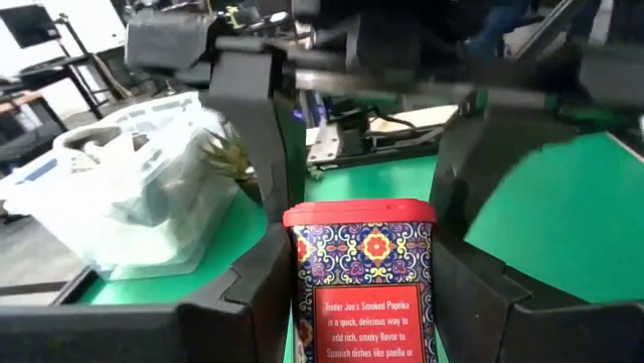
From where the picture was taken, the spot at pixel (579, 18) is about 0.433m away.
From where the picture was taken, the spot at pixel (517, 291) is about 0.062m away.
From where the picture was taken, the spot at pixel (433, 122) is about 0.574m away.
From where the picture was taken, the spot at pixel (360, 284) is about 0.092m away.
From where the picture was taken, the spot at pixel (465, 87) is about 0.118m away.
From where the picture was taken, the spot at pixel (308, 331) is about 0.092m away.
